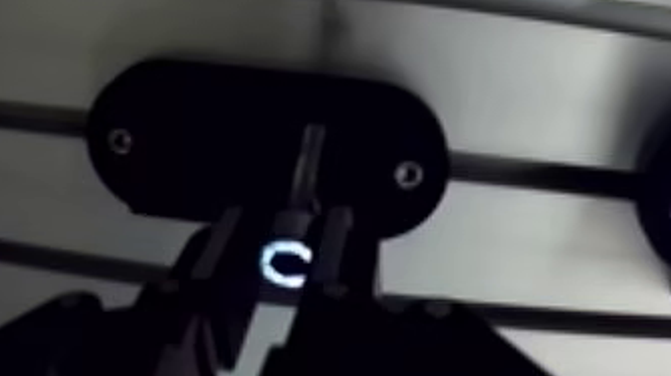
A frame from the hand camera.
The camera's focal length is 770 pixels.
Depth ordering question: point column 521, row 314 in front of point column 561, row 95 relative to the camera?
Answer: Nope
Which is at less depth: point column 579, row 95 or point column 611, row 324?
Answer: The closer one is point column 579, row 95.
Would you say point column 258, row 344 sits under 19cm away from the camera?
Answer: Nope
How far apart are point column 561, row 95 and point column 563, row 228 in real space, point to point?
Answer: Roughly 4.2cm in a straight line.
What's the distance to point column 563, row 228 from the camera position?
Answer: Around 22.5cm.
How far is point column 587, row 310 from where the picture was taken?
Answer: 23.7cm from the camera.
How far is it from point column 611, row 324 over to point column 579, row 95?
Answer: I get 8.6cm.
